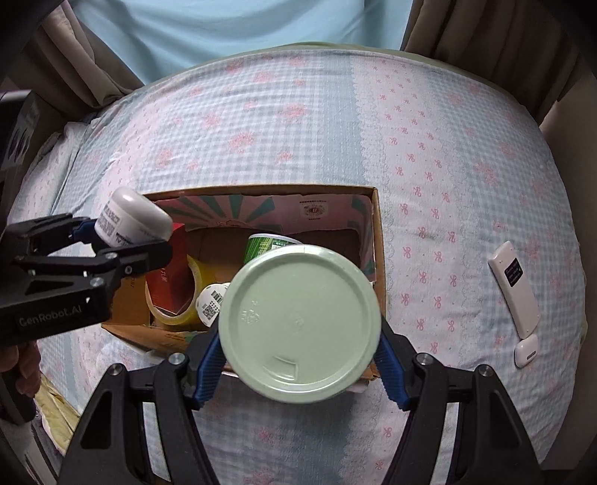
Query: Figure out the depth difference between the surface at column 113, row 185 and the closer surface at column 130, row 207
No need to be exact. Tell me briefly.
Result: Just about 22 cm.
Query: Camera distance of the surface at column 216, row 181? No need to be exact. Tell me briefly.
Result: Its depth is about 30 cm.
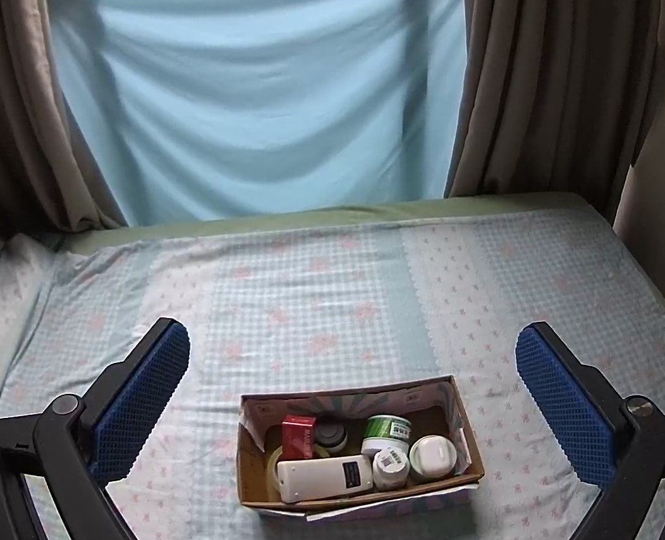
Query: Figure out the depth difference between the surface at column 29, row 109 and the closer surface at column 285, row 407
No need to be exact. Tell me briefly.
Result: Just about 14 cm.
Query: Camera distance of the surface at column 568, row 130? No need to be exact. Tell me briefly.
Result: Its depth is about 86 cm.
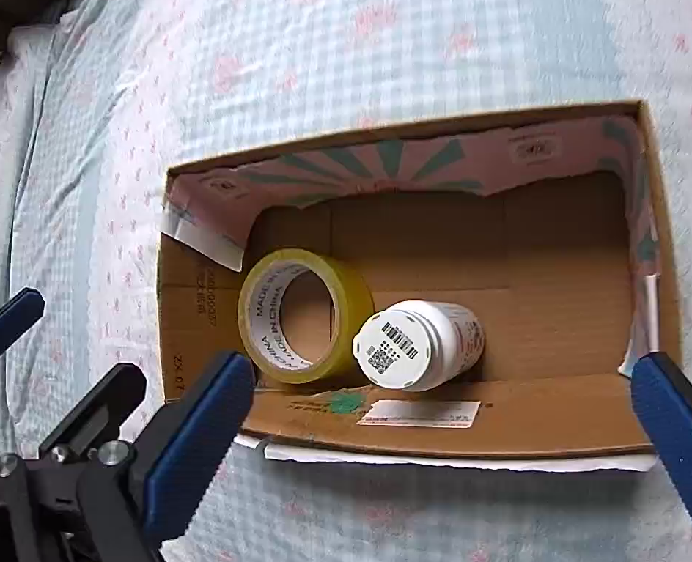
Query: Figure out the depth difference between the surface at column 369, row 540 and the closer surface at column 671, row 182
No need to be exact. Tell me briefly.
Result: Just about 8 cm.
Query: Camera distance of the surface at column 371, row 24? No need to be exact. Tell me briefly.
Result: Its depth is about 34 cm.
